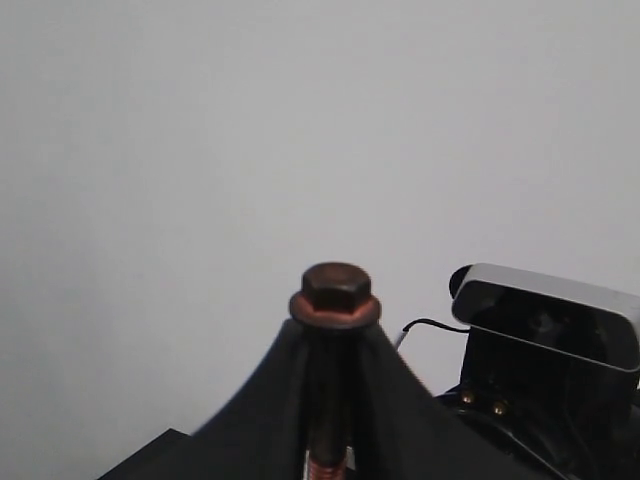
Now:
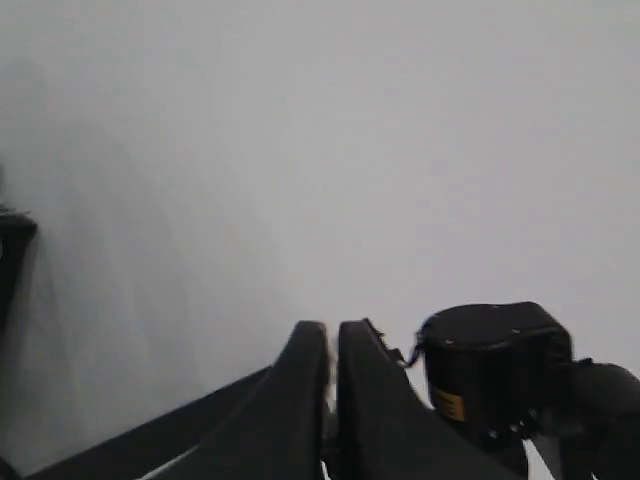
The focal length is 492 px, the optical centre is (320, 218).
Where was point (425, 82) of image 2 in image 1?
[271, 112]
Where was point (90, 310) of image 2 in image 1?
out of view
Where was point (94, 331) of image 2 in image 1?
out of view
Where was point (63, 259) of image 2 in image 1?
out of view
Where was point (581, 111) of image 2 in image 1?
[412, 126]
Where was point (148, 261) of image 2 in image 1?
out of view
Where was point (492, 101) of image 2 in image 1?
[335, 125]
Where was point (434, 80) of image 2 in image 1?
[279, 110]
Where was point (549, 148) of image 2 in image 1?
[391, 162]
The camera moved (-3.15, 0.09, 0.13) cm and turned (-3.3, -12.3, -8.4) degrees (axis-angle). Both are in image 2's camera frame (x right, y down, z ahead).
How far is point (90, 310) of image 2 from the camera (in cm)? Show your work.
Match in image 1: out of view, so can't triangulate
Depth by eye ≈ 69.1 cm
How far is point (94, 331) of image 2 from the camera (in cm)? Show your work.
Match in image 1: out of view, so can't triangulate
Depth by eye ≈ 69.4 cm
